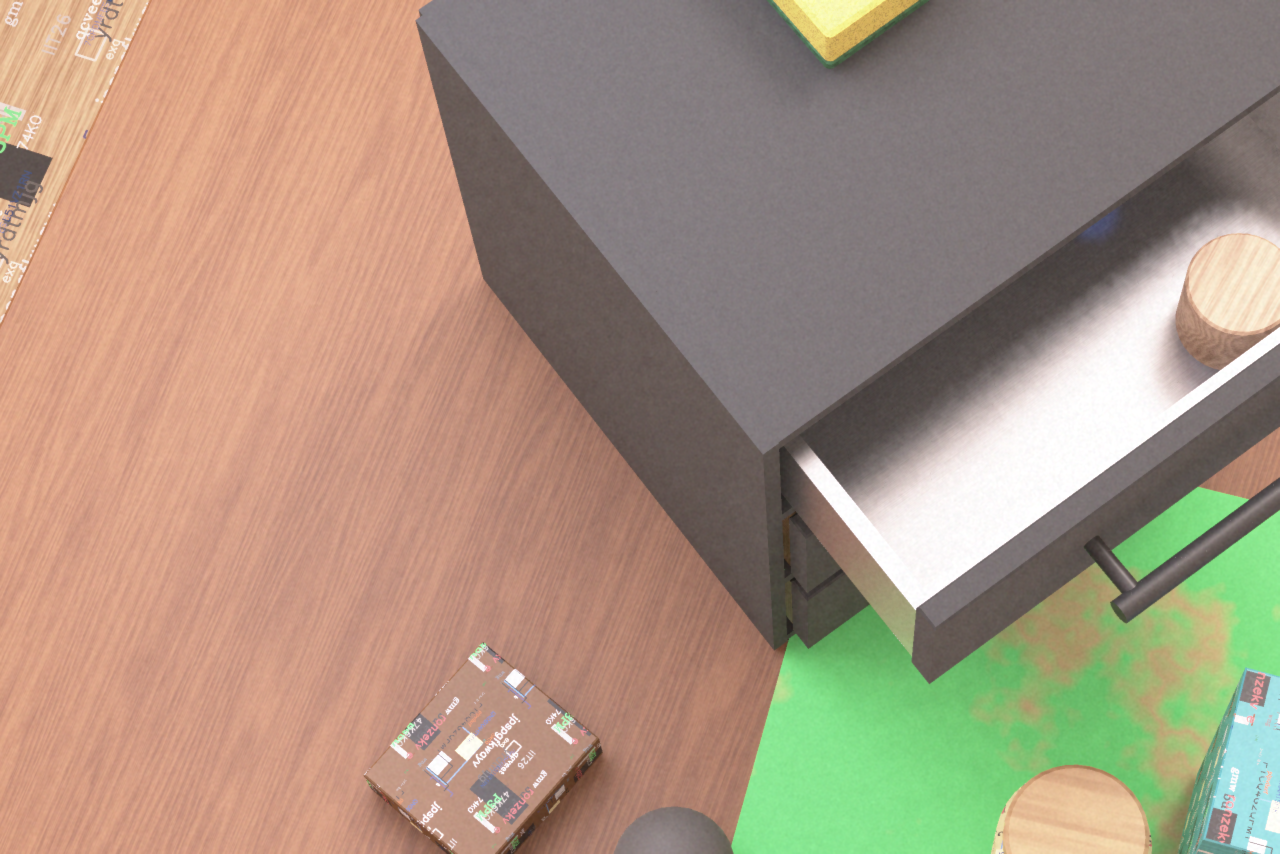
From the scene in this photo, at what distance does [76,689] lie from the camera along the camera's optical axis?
153.6cm

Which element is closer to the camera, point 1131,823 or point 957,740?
point 1131,823

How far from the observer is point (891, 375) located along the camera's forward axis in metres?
1.361

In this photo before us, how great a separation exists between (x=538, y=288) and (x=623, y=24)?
183 millimetres

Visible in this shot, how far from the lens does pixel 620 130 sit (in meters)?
1.311

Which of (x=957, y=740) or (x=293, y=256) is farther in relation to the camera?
(x=293, y=256)

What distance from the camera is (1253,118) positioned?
139.1cm

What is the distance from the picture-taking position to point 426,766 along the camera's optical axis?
1.483m

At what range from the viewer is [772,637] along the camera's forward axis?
150.3 centimetres

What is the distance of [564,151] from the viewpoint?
4.295 feet

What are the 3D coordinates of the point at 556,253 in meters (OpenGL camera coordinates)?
(-0.036, 0.075, -1.380)

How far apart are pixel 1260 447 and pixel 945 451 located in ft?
0.858

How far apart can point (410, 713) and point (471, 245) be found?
0.244 meters

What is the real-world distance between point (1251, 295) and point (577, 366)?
1.128ft

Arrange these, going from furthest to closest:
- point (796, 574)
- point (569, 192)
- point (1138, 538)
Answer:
point (1138, 538) → point (796, 574) → point (569, 192)

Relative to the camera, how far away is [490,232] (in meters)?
1.493

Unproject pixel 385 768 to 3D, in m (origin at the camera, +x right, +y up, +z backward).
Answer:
(-0.119, -0.159, -1.484)

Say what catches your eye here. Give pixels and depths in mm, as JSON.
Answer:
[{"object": "cylinder", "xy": [1229, 298], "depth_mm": 1318}]
